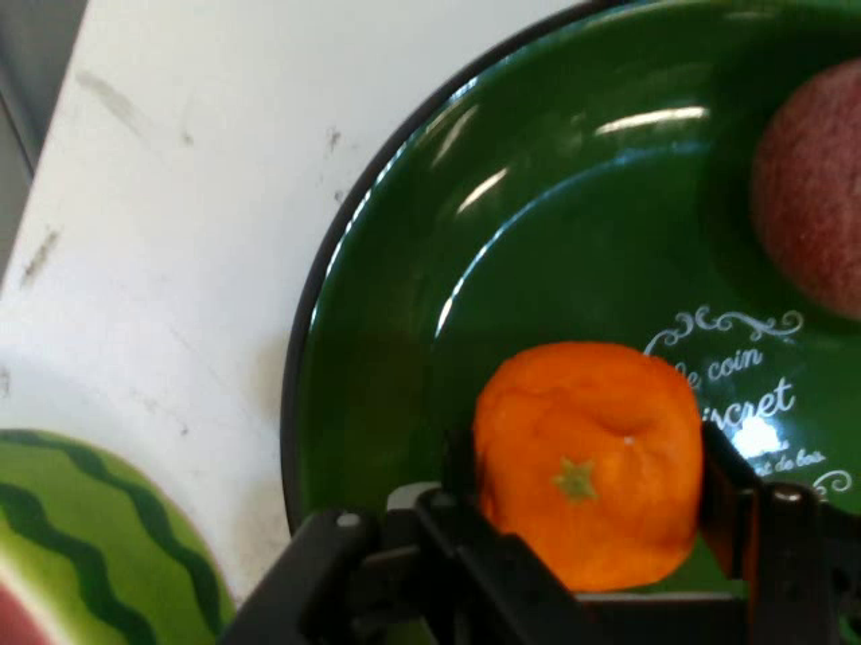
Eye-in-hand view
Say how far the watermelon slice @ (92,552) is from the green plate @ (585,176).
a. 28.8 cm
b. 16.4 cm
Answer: b
